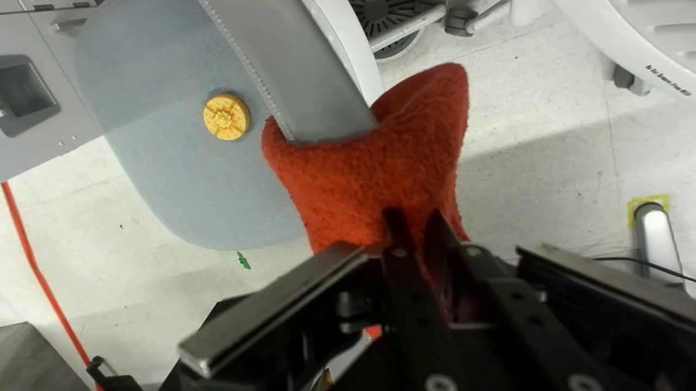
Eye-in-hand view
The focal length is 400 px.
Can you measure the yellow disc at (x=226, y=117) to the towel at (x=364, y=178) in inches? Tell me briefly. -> Best guess: 21.3 inches.
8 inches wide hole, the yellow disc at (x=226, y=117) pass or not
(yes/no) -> Yes
